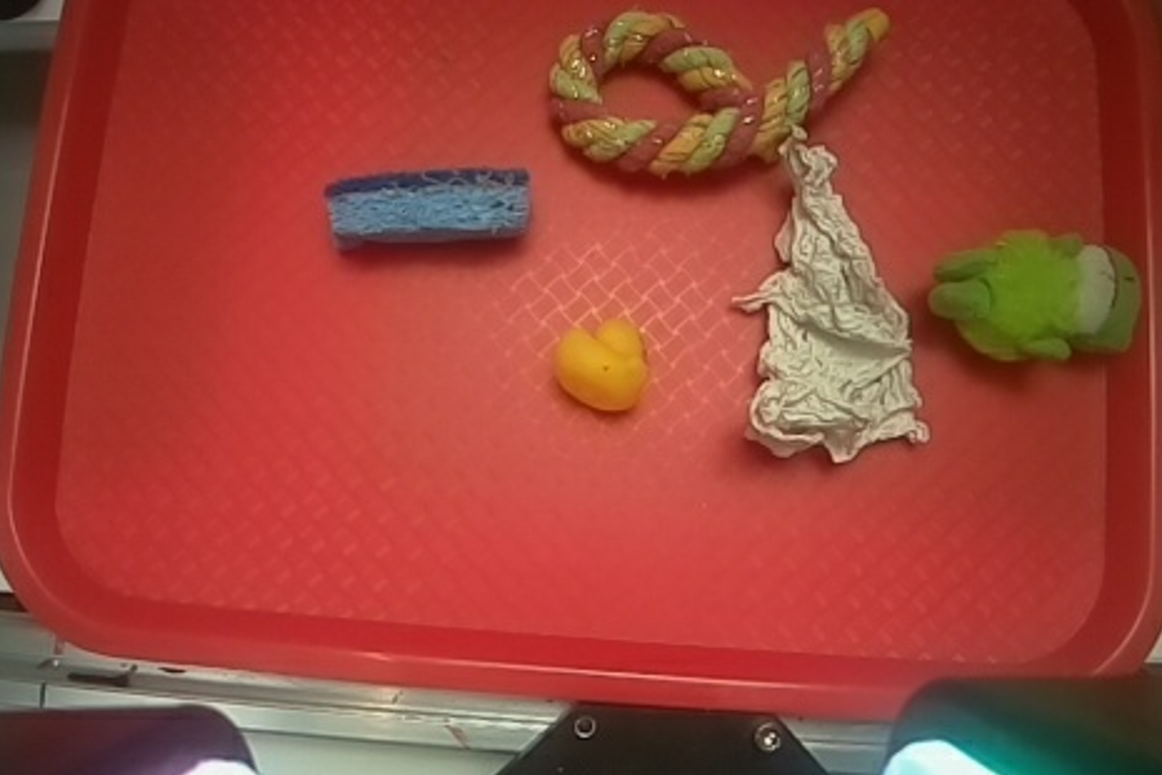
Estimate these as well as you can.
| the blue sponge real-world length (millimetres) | 70 |
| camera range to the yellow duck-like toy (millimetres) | 279 |
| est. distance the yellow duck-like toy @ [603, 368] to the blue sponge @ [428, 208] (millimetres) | 82 |
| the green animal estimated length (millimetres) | 72 |
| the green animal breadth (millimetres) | 44 |
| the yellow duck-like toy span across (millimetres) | 32 |
